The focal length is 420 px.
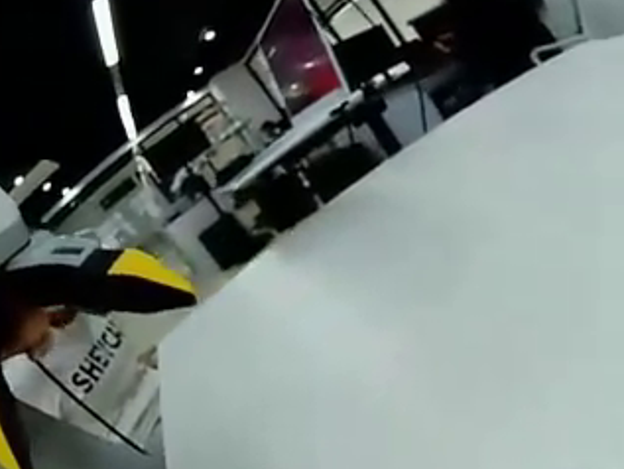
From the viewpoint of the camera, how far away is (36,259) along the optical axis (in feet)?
0.656

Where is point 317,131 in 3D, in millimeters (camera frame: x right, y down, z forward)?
(9, -166, 649)

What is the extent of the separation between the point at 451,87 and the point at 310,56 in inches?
57.11

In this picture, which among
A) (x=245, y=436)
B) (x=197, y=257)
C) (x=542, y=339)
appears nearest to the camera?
(x=542, y=339)

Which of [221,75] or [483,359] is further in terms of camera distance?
[221,75]

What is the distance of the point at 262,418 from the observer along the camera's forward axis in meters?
0.244

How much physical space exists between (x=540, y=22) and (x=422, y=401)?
2385mm

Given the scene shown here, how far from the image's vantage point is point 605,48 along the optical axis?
67.6cm

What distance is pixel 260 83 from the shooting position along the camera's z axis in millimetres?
4925

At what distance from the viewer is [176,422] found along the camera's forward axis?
309 mm

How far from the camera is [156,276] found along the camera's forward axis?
182 mm

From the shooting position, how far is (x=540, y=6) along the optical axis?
1758 millimetres

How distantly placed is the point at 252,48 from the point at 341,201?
483.9 cm

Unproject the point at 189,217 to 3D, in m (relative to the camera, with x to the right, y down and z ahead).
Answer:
(-0.982, -0.161, 3.272)

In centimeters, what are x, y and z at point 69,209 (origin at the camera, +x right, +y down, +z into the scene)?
(-288.7, -44.0, 440.5)

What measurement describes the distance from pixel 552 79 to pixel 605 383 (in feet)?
2.194

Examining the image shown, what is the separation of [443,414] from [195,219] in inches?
129.14

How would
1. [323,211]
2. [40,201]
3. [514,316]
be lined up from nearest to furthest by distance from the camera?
[514,316] → [323,211] → [40,201]

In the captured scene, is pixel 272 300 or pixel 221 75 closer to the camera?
pixel 272 300

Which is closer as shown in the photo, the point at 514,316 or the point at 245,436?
the point at 514,316

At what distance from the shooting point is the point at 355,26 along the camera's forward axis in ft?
12.396

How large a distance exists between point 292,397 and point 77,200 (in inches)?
199.22

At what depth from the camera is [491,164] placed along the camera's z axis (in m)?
0.409
